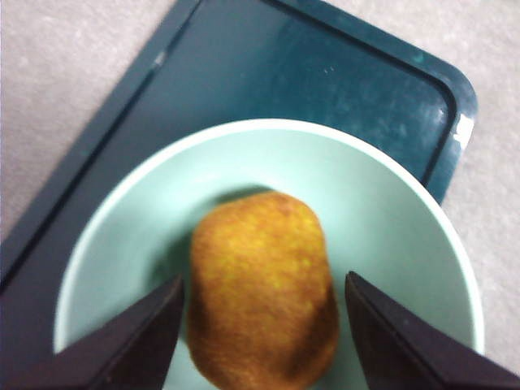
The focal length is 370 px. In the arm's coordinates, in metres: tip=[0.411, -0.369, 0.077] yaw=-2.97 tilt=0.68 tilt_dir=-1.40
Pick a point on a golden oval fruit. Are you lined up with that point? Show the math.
Golden oval fruit: at (262, 288)
Going straight down, the gripper lands at: (269, 284)
Gap right in the image ~ -0.002 m
Gap up in the image ~ -0.002 m
Image right, in the arm's axes = (cos(yaw), sin(yaw)) = (cos(-2.97), sin(-2.97)) = (-0.985, -0.171)
Image up, in the arm's axes = (-sin(yaw), cos(yaw)) = (0.171, -0.985)
Move = gap right * image right + gap up * image up = -0.002 * (-0.985, -0.171) + (-0.002) * (0.171, -0.985) = (0.002, 0.002) m
New position = tip + move = (0.411, -0.369) + (0.002, 0.002) = (0.413, -0.367) m
Length of the move = sqrt(0.002**2 + 0.002**2) = 0.003 m
Lined up (within 0.02 m)? 0.003 < 0.02, so yes
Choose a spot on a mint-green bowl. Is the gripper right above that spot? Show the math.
Mint-green bowl: at (389, 210)
Going straight down, the gripper lands at: (269, 284)
Gap right in the image ~ 0.044 m
Gap up in the image ~ 0.026 m
Image right, in the arm's axes = (cos(yaw), sin(yaw)) = (cos(-2.97), sin(-2.97)) = (-0.985, -0.171)
Image up, in the arm's axes = (-sin(yaw), cos(yaw)) = (0.171, -0.985)
Move = gap right * image right + gap up * image up = 0.044 * (-0.985, -0.171) + 0.026 * (0.171, -0.985) = (-0.039, -0.033) m
New position = tip + move = (0.411, -0.369) + (-0.039, -0.033) = (0.372, -0.402) m
Length of the move = sqrt((-0.039)**2 + (-0.033)**2) = 0.051 m
Lined up (within 0.02 m)? 0.051 >= 0.02, so no
